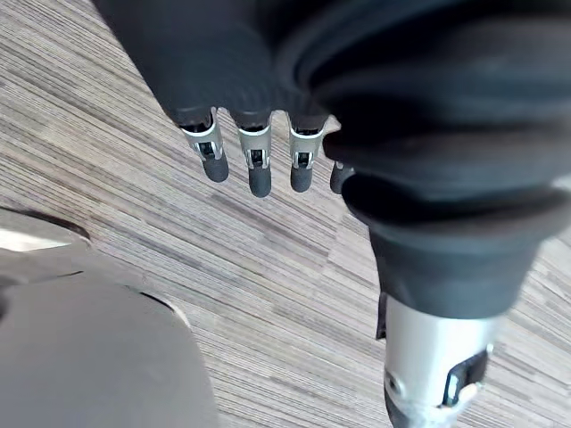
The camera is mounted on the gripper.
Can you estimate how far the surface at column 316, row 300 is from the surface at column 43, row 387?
Around 52.8 centimeters, point to point.
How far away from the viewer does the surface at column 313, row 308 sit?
Around 61.1 centimeters.
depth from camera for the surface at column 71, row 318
17.9 centimeters from the camera.
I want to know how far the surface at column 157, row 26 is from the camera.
Its depth is about 6.5 centimeters.
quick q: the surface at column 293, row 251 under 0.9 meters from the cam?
Yes
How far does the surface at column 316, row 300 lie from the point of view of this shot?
The depth is 61.6 centimeters.
